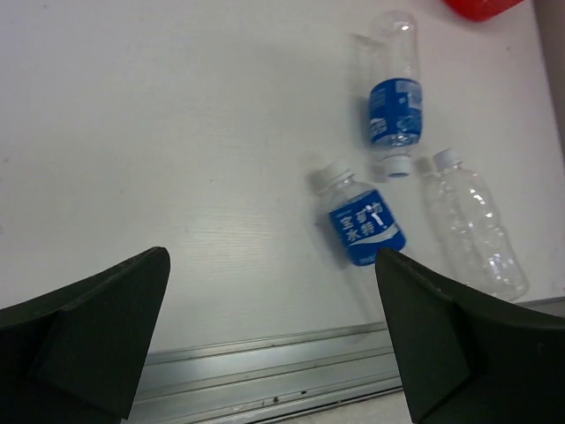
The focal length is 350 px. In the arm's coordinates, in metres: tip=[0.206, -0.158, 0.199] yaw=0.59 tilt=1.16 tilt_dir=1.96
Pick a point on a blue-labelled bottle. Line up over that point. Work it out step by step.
Blue-labelled bottle: pixel (395, 99)
Spot straight below the gripper: (192, 278)
Gap right in the image: about 0.211 m
Gap up in the image: about 0.210 m
Image right, in the arm's axes = (cos(yaw), sin(yaw)) = (cos(0.59), sin(0.59)) = (0.831, 0.556)
Image up, in the arm's axes = (-sin(yaw), cos(yaw)) = (-0.556, 0.831)
Move = gap right * image right + gap up * image up = 0.211 * (0.831, 0.556) + 0.210 * (-0.556, 0.831) = (0.059, 0.292) m
New position = tip + move = (0.206, -0.158) + (0.059, 0.292) = (0.265, 0.134) m
Length of the move = sqrt(0.059^2 + 0.292^2) = 0.298 m
Already lined up (within 0.02 m)? 0.298 >= 0.02, so no
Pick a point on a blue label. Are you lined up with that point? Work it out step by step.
Blue label: pixel (364, 223)
Spot straight below the gripper: (192, 278)
Gap right in the image: about 0.158 m
Gap up in the image: about 0.057 m
Image right, in the arm's axes = (cos(yaw), sin(yaw)) = (cos(0.59), sin(0.59)) = (0.831, 0.556)
Image up, in the arm's axes = (-sin(yaw), cos(yaw)) = (-0.556, 0.831)
Move = gap right * image right + gap up * image up = 0.158 * (0.831, 0.556) + 0.057 * (-0.556, 0.831) = (0.100, 0.135) m
New position = tip + move = (0.206, -0.158) + (0.100, 0.135) = (0.306, -0.023) m
Length of the move = sqrt(0.100^2 + 0.135^2) = 0.168 m
Lined up (within 0.02 m)? 0.168 >= 0.02, so no
